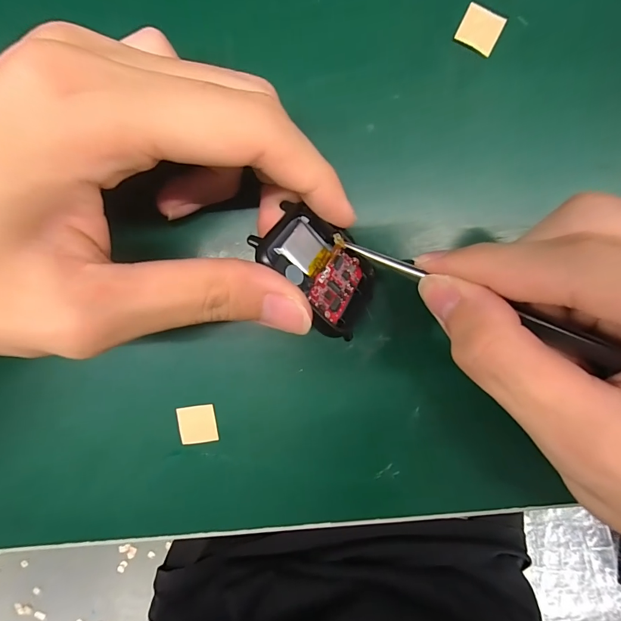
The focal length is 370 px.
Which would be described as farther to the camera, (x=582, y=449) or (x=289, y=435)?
(x=289, y=435)

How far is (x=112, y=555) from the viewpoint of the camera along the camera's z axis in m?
0.932

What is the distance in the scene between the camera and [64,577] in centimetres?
93.4

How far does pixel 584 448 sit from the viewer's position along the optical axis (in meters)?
0.097

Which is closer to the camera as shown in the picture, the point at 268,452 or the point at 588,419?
the point at 588,419

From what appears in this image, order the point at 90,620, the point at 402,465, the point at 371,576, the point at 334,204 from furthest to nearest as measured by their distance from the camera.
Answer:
the point at 90,620 > the point at 371,576 > the point at 402,465 > the point at 334,204

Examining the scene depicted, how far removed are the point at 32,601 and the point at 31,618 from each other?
0.142 feet

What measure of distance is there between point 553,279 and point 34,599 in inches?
53.21

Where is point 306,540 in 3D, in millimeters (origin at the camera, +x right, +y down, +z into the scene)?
(-4, 209, 340)

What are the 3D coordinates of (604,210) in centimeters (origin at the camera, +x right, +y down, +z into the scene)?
(7.9, -2.7, 10.1)

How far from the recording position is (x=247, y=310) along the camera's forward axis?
0.381 feet

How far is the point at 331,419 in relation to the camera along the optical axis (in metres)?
0.156

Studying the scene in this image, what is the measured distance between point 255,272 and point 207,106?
0.045 meters

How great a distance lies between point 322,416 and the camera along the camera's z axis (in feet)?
0.514

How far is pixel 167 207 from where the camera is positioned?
13.3 centimetres

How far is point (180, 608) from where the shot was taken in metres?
0.329

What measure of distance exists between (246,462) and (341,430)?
42 mm

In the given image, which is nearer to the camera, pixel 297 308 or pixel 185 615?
pixel 297 308

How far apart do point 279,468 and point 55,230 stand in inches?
4.67

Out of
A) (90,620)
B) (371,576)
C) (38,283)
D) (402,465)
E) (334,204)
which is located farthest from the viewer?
(90,620)

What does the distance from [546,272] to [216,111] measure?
0.095 metres

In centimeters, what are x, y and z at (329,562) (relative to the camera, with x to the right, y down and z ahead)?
(1.7, 22.0, 32.6)

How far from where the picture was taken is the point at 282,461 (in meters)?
0.157
